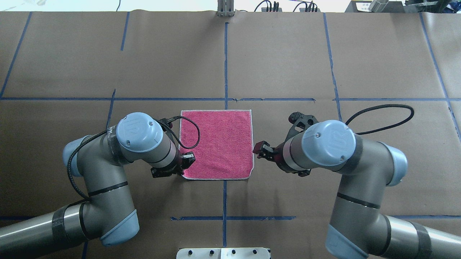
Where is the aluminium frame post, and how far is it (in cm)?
(225, 8), 99.2 cm
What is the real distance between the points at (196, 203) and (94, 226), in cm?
33.3
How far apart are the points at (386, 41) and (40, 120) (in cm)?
130.4
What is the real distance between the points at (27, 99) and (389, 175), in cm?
110.7
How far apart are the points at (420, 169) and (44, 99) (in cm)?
130.0
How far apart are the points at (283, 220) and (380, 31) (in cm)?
84.3
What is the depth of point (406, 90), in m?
0.907
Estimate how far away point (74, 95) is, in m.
0.896
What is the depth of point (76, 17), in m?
1.023
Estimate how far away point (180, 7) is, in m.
1.191
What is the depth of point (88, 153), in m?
0.483
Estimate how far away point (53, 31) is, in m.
0.991
